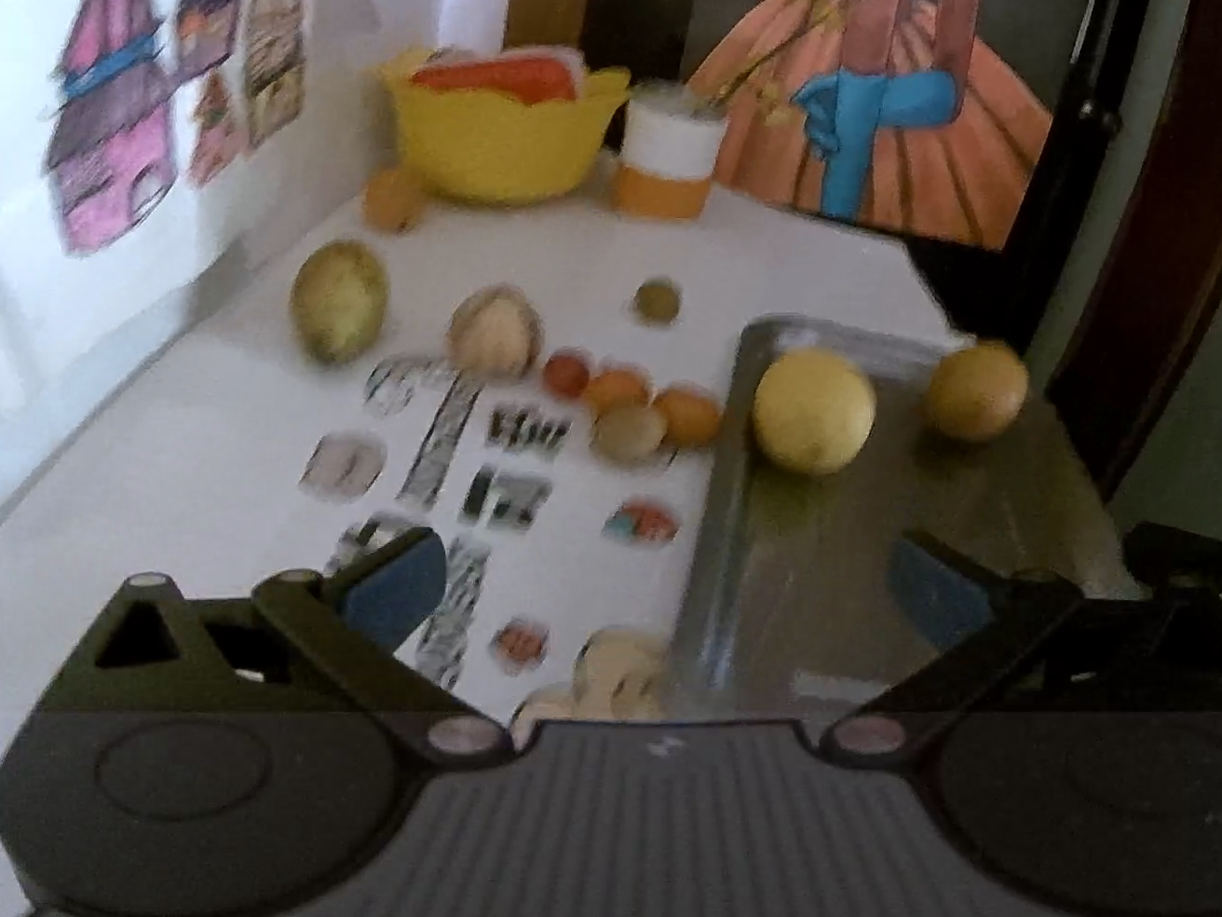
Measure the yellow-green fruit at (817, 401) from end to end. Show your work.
Actual span ≈ 5.9 cm
Opposite edges: (784, 469), (840, 356)
Apparent span = √((840 − 784)² + (469 − 356)²) = 126 px
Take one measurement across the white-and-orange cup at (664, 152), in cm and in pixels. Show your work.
Actual span ≈ 7.6 cm
Opposite edges: (623, 144), (715, 162)
Apparent span = √((715 − 623)² + (162 − 144)²) = 94 px
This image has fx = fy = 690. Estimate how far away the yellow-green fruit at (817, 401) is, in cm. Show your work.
Depth = focal length × actual span / apparent span = 690 × 5.9 / 126 = 32.3 cm
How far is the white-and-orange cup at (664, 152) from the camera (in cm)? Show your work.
Depth = focal length × actual span / apparent span = 690 × 7.6 / 94 = 55.8 cm
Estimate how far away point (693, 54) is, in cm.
83.7
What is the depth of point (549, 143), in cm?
48.7
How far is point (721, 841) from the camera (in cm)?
4.4
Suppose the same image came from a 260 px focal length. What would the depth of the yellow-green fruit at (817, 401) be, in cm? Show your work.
Depth = focal length × actual span / apparent span = 260 × 5.9 / 126 = 12.2 cm
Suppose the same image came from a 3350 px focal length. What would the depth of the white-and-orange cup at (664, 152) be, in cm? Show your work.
Depth = focal length × actual span / apparent span = 3350 × 7.6 / 94 = 270.9 cm
